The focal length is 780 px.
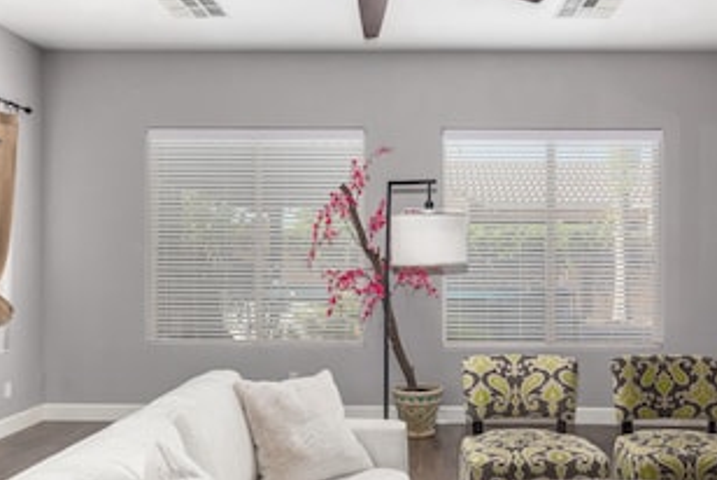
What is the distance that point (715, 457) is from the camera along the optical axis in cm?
307

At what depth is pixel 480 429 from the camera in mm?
3848

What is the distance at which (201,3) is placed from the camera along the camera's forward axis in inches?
190

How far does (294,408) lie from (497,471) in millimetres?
879

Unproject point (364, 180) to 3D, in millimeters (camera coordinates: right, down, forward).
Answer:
(51, -431, 5800)

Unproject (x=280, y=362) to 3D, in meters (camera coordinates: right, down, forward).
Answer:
(-0.57, 0.91, 5.81)

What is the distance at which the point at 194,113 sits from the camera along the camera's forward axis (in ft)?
19.4

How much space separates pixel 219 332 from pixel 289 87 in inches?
74.2

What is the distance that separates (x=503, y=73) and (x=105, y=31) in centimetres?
280

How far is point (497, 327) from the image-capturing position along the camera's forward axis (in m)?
5.76

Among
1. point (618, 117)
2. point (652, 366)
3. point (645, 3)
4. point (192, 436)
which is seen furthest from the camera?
point (618, 117)

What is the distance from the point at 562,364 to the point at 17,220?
12.8ft

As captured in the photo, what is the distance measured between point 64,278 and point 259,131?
1823mm

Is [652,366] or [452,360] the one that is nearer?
[652,366]

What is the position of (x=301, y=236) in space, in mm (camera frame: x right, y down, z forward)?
(-415, -20, 5854)

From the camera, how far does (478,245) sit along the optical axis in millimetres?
5799

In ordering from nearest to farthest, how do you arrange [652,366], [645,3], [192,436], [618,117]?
[192,436] < [652,366] < [645,3] < [618,117]

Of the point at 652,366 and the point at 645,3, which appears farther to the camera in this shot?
the point at 645,3

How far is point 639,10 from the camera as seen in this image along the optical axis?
481cm

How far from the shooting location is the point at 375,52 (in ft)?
19.1

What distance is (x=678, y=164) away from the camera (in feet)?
18.6

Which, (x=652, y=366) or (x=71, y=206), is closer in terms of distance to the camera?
(x=652, y=366)

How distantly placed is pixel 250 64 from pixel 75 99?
1323 mm
